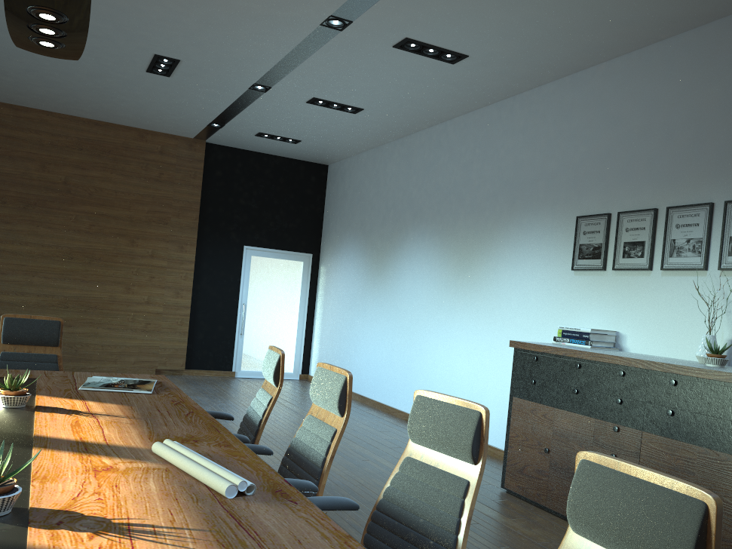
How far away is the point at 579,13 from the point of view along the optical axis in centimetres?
507

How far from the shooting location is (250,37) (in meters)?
6.13

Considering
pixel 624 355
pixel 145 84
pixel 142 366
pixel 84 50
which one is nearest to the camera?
pixel 624 355

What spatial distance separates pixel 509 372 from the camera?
21.7 ft

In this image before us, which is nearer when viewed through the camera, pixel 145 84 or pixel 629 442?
pixel 629 442

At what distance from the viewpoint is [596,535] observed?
5.04ft

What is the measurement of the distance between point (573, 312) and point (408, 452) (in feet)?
12.5

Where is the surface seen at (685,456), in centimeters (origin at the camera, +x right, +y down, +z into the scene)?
(190, 108, 394)

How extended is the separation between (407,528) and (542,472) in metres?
2.97

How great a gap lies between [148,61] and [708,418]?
20.1 ft

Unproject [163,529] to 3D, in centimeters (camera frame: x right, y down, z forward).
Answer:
(-52, 66, 169)

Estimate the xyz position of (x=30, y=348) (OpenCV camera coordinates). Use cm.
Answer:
(-233, 51, 460)

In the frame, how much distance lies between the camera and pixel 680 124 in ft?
16.9

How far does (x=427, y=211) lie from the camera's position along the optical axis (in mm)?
8397

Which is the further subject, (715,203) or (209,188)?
(209,188)

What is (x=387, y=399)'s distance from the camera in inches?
347

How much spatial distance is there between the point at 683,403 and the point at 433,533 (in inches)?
95.9

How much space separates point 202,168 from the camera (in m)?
10.5

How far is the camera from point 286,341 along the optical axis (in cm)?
1127

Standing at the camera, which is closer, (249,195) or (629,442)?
(629,442)

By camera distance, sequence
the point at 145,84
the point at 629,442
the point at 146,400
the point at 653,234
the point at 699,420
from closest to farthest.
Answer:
the point at 146,400 → the point at 699,420 → the point at 629,442 → the point at 653,234 → the point at 145,84

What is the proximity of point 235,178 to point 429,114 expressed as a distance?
160 inches

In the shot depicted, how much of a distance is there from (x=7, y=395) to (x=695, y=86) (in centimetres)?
498
